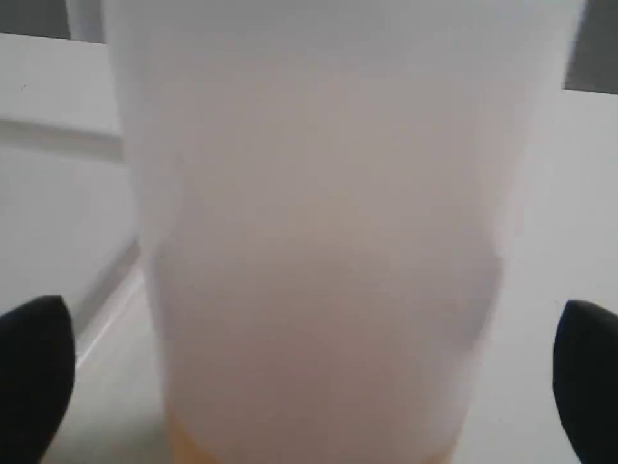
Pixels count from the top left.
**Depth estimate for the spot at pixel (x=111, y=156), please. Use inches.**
12.2 inches

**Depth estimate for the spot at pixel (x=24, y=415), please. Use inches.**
3.6 inches

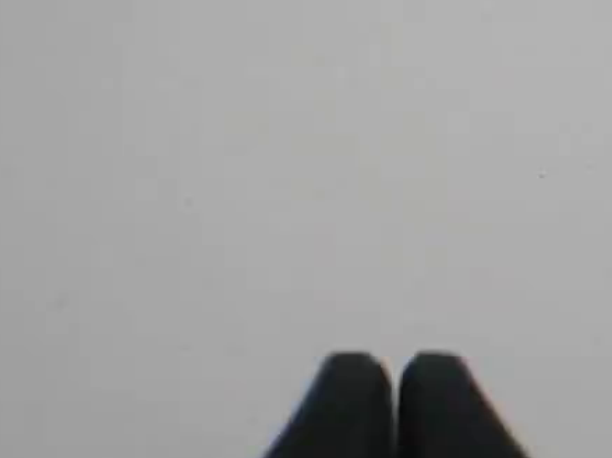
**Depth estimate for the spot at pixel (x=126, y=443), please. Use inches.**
14.9 inches

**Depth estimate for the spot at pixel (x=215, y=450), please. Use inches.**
14.6 inches

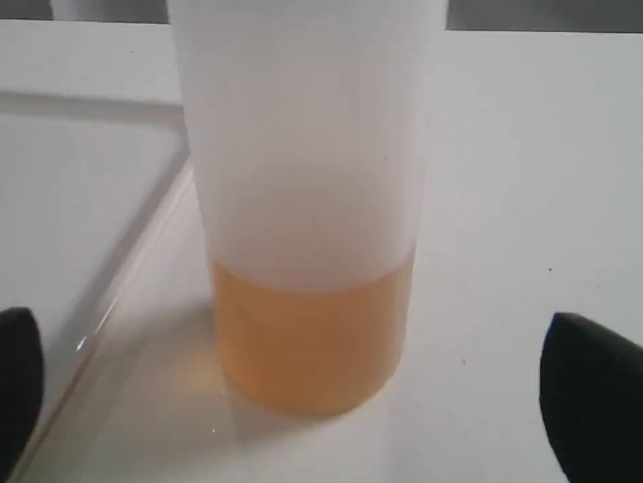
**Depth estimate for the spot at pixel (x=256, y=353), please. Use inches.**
7.7 inches

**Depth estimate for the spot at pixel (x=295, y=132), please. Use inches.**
5.4 inches

